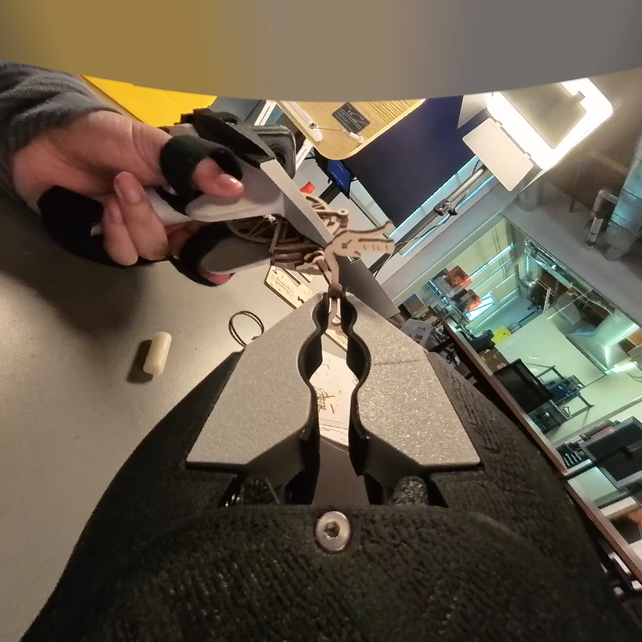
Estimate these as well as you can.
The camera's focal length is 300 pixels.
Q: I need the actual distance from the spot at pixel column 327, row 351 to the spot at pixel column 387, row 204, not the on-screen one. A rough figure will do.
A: Close to 2.1 meters.
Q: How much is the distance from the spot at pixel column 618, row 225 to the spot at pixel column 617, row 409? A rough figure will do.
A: About 3.0 meters, straight-line.
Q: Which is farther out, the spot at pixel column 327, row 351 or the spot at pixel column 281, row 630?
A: Probably the spot at pixel column 327, row 351.
